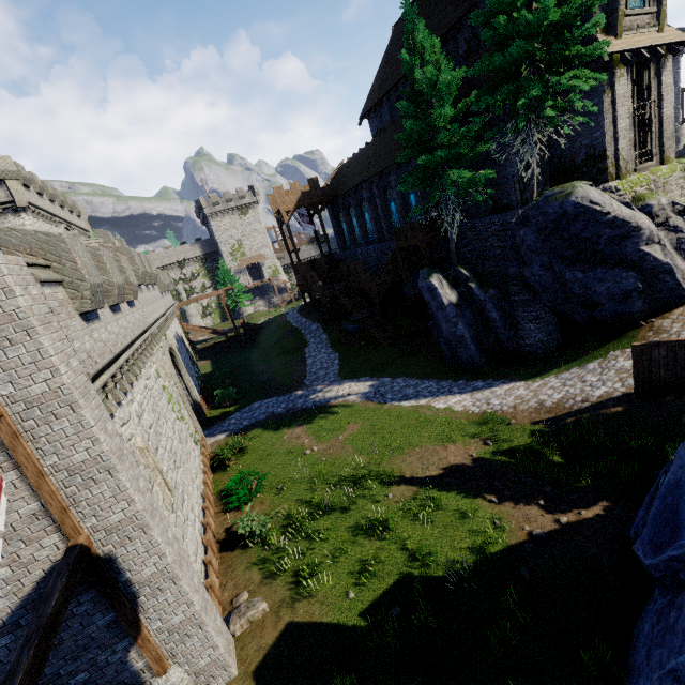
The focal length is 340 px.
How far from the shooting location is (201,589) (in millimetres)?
8680

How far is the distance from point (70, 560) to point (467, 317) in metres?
20.0

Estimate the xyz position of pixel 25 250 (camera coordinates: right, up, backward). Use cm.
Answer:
(-700, 202, -755)

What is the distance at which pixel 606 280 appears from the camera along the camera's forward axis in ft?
50.1

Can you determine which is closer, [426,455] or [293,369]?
[426,455]

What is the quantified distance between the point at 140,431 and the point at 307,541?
264 inches

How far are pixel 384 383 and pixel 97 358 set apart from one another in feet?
55.6

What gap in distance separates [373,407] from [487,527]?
33.2ft

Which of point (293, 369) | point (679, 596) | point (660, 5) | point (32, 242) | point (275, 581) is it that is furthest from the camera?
point (293, 369)

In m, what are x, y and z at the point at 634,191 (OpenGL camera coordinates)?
(15.02, 7.80, -17.64)

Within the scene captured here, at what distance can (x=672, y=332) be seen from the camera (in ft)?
47.1

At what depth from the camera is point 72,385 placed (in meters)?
6.40

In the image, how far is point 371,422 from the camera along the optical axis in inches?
731

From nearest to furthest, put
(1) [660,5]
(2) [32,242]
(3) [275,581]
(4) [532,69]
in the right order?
1. (2) [32,242]
2. (3) [275,581]
3. (4) [532,69]
4. (1) [660,5]

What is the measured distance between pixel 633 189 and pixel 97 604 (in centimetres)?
2623

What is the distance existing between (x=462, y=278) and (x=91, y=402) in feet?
63.4

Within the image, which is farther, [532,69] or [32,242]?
[532,69]

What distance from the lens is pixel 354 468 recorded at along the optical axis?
50.3 feet

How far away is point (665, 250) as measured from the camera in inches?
571

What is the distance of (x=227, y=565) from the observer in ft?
40.0

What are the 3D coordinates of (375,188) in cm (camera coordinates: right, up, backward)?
(293, 1379, -3075)

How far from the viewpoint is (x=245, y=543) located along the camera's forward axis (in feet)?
42.5

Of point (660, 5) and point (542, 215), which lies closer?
point (542, 215)
